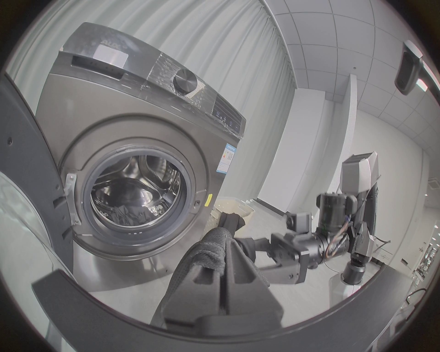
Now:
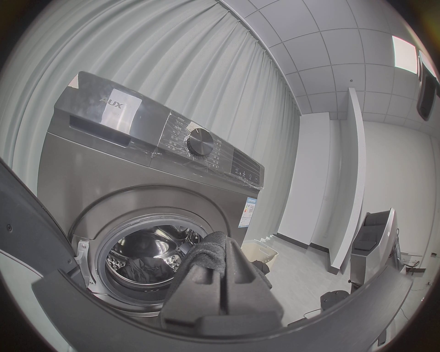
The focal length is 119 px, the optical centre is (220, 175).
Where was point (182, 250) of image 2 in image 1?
[166, 199]
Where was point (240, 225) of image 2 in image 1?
[218, 170]
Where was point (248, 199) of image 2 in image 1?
[227, 145]
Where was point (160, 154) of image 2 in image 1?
[148, 87]
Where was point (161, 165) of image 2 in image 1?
[148, 97]
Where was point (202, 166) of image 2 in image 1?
[186, 103]
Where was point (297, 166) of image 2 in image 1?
[283, 137]
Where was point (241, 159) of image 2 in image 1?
[223, 105]
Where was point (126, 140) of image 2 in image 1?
[120, 74]
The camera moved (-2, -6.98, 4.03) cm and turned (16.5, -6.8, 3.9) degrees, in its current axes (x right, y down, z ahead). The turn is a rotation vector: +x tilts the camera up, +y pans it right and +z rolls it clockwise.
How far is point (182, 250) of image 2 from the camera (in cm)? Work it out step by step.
Same point in image 1: (166, 199)
Lens distortion: too large to triangulate
Depth ≈ 52.9 cm
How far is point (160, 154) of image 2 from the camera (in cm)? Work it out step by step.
Same point in image 1: (148, 87)
Lens distortion: too large to triangulate
Depth ≈ 20.6 cm
